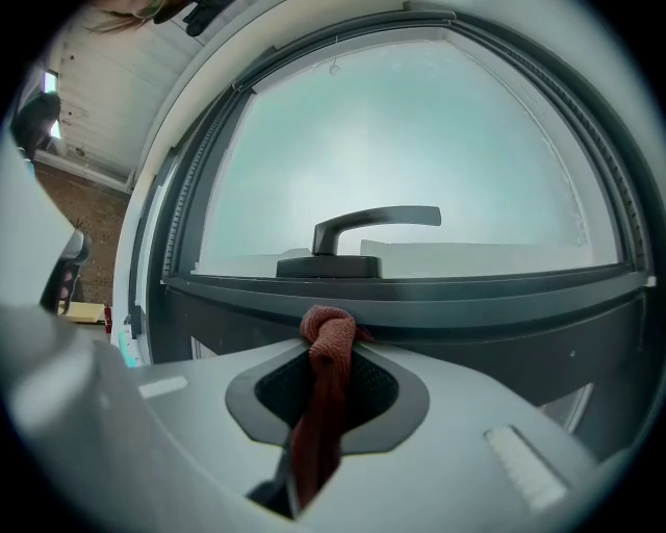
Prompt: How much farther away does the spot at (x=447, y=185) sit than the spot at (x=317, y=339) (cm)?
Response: Around 6.9 centimetres.

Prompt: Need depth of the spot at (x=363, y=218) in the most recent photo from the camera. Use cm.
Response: Around 15.1 centimetres.

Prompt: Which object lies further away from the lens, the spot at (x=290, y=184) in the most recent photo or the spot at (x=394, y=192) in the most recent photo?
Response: The spot at (x=290, y=184) in the most recent photo.

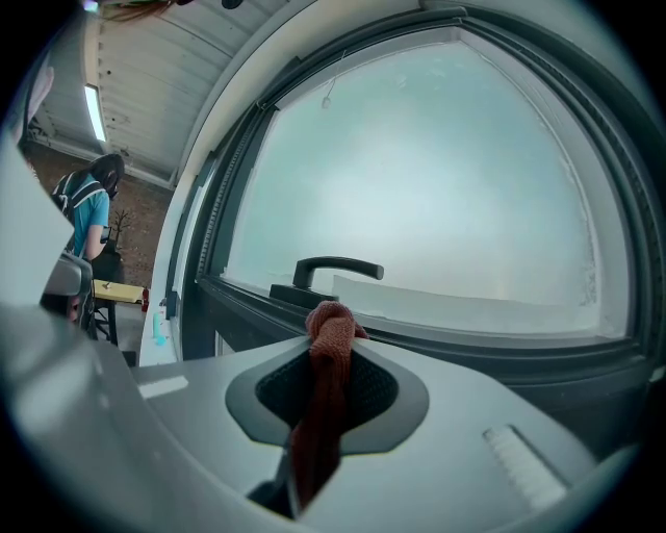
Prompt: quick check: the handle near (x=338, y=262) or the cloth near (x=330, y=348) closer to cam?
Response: The cloth.

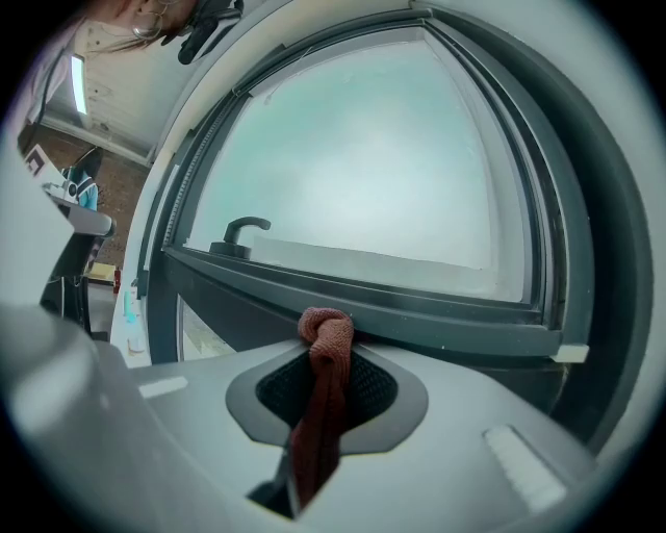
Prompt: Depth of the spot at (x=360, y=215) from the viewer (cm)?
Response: Around 19.4 centimetres.

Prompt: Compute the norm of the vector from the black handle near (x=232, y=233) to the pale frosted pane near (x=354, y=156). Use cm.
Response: Around 23.8 centimetres.

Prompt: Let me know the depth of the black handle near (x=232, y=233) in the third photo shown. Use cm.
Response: Around 24.5 centimetres.

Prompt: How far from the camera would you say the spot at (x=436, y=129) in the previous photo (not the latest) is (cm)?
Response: Around 17.0 centimetres.

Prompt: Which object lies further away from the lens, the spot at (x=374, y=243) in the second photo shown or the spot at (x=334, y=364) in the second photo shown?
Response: The spot at (x=374, y=243) in the second photo shown.

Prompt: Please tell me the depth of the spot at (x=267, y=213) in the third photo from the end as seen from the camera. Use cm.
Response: Around 25.4 centimetres.

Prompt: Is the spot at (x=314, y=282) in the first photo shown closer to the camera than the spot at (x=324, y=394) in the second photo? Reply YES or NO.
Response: NO.

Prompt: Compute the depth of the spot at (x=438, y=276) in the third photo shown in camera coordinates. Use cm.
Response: Around 14.7 centimetres.

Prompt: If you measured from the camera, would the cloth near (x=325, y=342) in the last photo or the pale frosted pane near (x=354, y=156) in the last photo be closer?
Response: The cloth.

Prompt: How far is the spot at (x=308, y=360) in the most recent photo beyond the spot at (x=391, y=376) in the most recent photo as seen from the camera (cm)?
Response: Around 2.3 centimetres.

